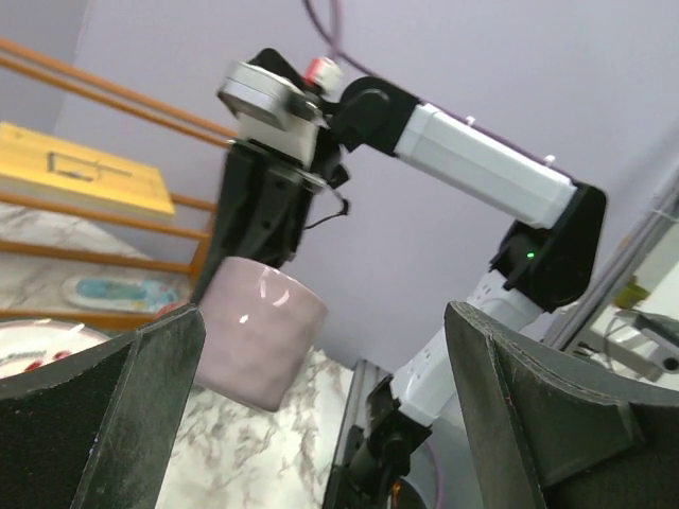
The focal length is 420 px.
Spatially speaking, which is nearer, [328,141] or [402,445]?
[328,141]

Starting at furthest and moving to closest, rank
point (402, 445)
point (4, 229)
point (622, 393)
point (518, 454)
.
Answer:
point (4, 229), point (402, 445), point (518, 454), point (622, 393)

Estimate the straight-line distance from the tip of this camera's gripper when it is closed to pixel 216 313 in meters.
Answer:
0.14

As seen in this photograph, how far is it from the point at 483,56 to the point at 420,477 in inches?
26.22

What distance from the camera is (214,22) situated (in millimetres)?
720

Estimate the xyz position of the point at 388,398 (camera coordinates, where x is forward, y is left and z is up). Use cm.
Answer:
(50.2, -5.5, -16.7)

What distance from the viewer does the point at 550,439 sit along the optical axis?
76 millimetres

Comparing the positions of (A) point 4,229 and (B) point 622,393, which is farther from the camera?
(A) point 4,229

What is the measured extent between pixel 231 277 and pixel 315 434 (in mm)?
409

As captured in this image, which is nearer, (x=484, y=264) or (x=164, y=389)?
(x=164, y=389)

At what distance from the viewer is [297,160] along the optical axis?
1.014 ft

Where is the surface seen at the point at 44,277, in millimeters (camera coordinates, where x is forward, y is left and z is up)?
(603, 439, -25)

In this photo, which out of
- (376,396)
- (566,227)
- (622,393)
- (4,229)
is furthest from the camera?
(4,229)

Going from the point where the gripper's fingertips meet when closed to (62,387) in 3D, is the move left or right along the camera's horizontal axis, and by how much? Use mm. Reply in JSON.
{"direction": "left", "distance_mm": 44}

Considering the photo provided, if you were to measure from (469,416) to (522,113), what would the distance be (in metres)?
0.67

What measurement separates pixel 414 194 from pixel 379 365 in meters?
0.35

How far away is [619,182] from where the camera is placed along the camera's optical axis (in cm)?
68.6

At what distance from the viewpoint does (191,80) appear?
753mm

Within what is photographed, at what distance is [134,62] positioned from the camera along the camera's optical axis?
0.76 metres

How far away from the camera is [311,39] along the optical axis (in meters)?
0.70

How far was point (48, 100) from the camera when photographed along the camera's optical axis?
30.24 inches

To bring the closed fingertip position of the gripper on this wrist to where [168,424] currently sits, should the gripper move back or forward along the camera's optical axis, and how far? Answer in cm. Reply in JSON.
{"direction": "back", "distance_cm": 3.0}

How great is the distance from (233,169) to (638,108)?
2.211 ft

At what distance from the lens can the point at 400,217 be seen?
0.75 metres

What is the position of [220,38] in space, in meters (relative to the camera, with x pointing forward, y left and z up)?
(0.726, 0.217, 0.390)

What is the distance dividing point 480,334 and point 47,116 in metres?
0.95

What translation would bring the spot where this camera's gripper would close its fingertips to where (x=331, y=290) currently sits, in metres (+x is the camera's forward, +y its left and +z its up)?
(0.662, 0.016, -0.040)
